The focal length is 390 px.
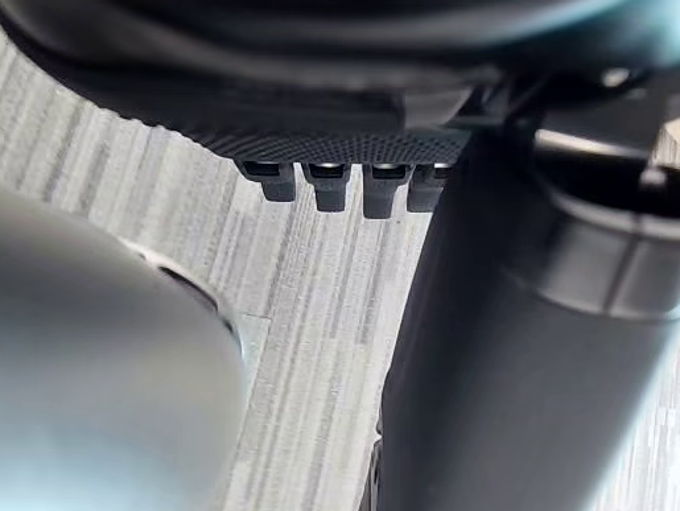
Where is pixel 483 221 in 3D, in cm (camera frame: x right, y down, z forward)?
(1.8, -0.4, 4.9)

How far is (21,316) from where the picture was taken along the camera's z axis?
129 millimetres

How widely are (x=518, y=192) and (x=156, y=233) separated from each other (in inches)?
23.17

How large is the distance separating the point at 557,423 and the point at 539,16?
47mm

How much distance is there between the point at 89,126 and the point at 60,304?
1.565ft

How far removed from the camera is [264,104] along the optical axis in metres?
0.05

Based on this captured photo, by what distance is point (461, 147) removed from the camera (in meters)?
0.06

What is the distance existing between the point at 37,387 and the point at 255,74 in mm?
131

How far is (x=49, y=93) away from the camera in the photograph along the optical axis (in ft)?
1.65

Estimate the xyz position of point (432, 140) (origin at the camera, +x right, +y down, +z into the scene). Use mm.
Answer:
(14, -18, 61)

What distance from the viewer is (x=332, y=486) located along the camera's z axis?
71.0cm

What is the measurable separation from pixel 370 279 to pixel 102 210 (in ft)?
1.46

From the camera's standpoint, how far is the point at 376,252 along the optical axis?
0.76 metres

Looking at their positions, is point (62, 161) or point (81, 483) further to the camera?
point (62, 161)

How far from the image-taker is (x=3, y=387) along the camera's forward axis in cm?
11.6

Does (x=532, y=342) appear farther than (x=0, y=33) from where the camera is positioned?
No

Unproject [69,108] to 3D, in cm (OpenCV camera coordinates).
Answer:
(-34.4, -18.7, 51.2)

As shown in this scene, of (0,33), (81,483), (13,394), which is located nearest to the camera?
(13,394)

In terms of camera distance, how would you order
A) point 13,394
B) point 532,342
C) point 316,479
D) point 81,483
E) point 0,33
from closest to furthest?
point 532,342 < point 13,394 < point 81,483 < point 0,33 < point 316,479

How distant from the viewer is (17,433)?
11.8 centimetres

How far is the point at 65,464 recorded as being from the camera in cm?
13.4

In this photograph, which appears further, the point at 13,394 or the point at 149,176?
the point at 149,176

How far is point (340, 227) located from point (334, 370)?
0.26 metres
